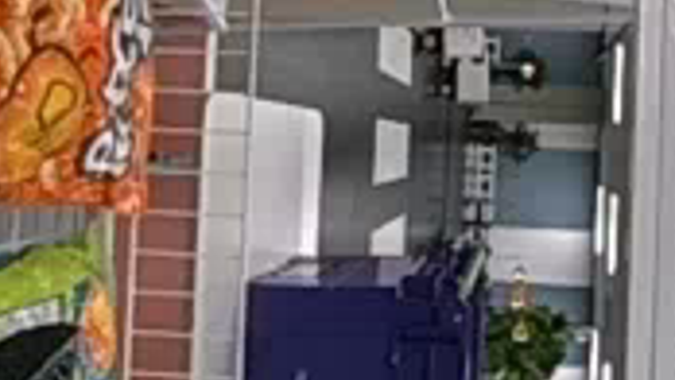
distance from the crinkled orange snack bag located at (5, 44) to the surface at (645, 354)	398 millimetres
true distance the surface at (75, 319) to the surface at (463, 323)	749 millimetres
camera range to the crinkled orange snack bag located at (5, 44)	357 millimetres
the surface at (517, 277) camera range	9966 millimetres
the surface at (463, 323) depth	1139 millimetres
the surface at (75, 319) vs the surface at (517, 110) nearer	the surface at (75, 319)
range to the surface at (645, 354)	514 millimetres
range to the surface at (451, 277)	1162 millimetres
